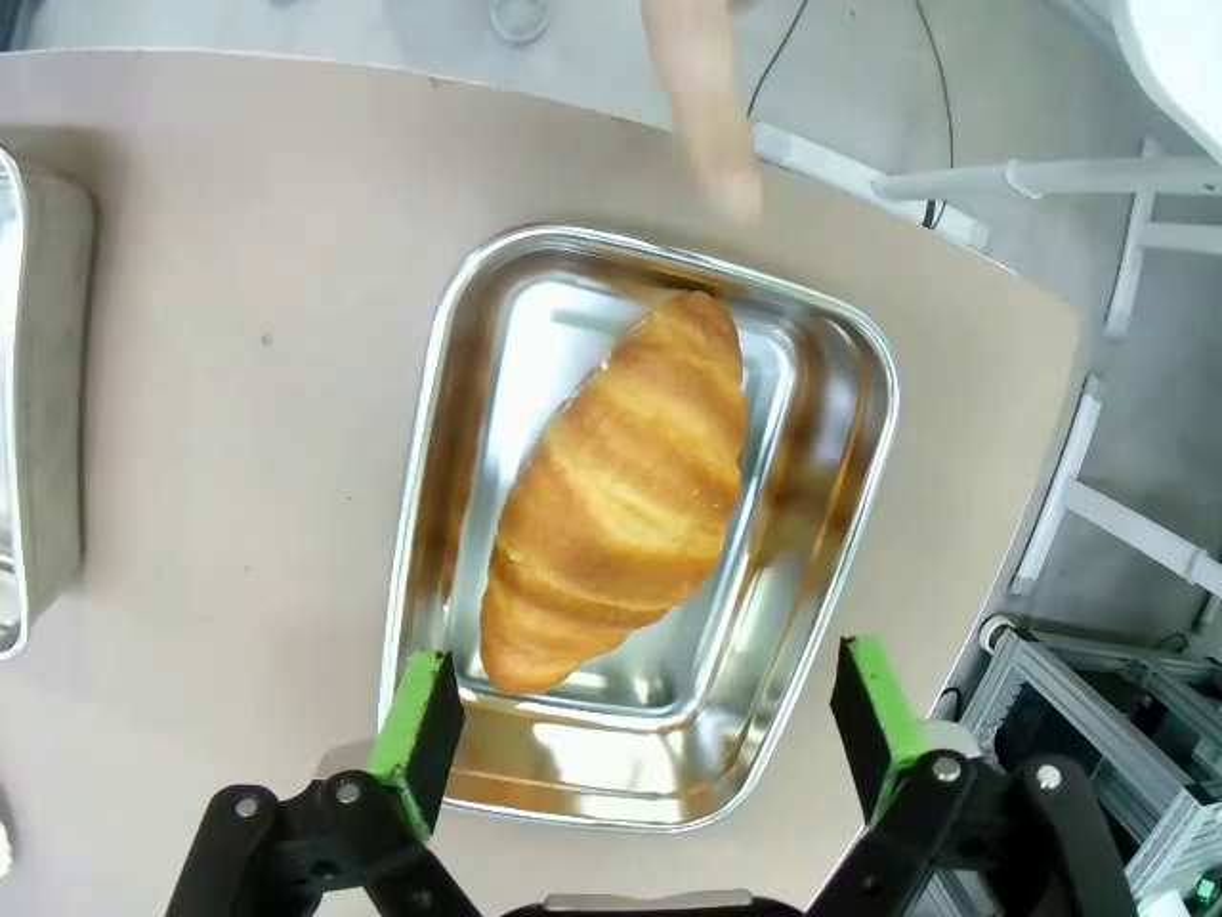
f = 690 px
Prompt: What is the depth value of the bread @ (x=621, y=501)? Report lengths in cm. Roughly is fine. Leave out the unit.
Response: 19

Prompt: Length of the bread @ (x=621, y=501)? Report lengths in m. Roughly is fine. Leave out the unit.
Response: 0.13

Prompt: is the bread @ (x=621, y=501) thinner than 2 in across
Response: no

